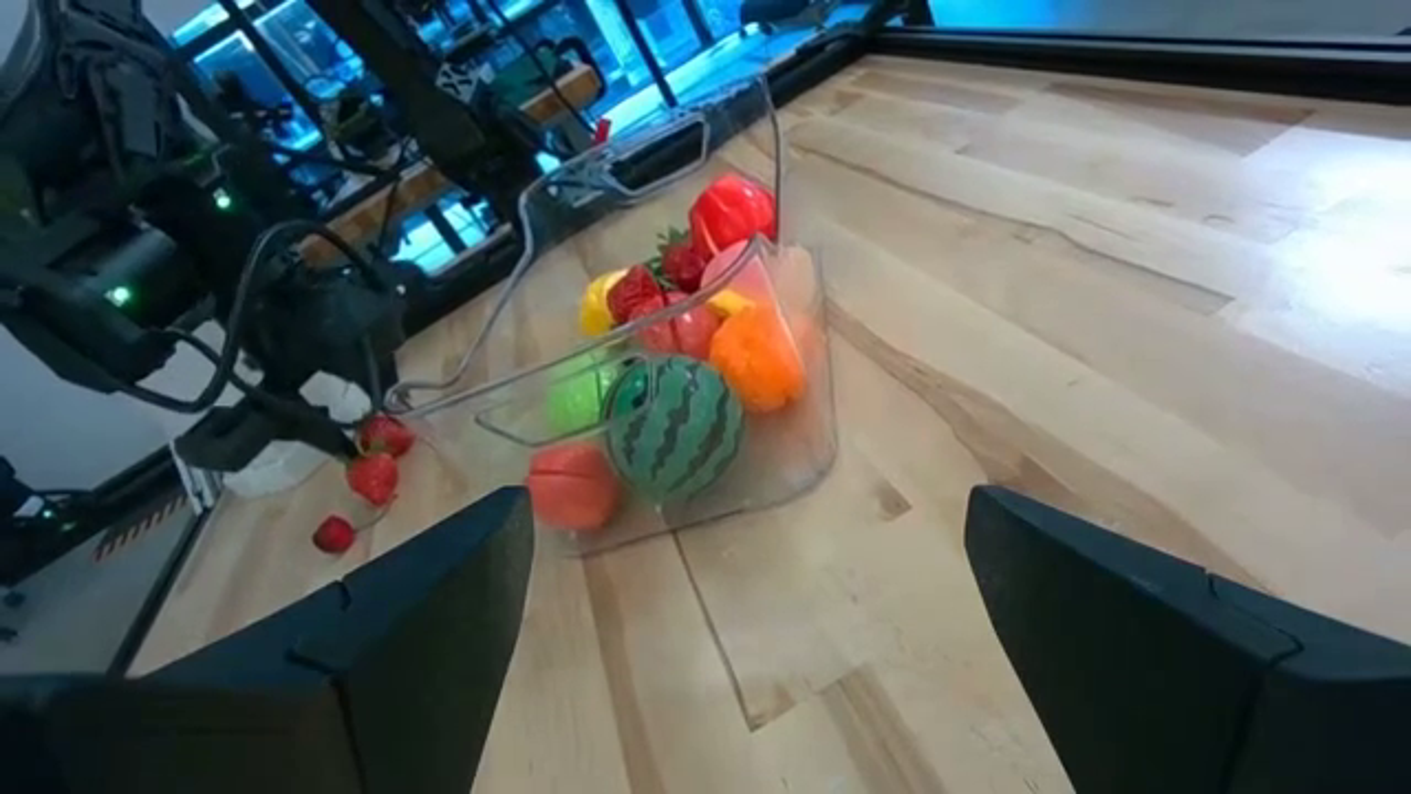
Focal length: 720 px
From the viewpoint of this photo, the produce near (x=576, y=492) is 32 centimeters away.
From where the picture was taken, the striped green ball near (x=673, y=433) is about 29 centimeters away.
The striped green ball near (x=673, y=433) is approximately 6 centimeters in width.
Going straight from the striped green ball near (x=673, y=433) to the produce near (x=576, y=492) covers 6 centimeters.
